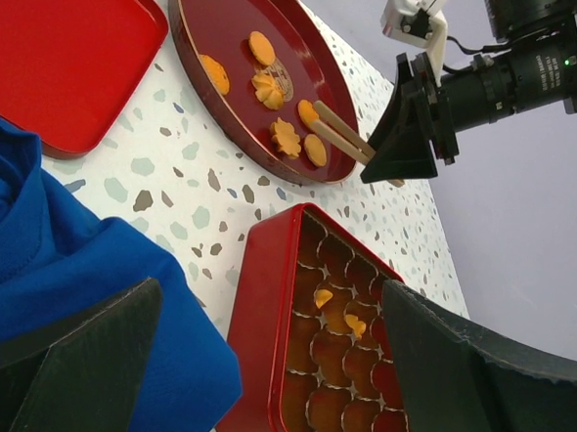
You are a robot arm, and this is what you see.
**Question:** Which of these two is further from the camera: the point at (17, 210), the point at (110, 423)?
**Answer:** the point at (17, 210)

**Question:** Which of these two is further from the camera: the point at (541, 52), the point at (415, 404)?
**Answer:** the point at (541, 52)

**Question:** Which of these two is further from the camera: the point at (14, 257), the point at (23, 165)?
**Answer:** the point at (23, 165)

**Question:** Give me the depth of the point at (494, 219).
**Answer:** 77.3 cm

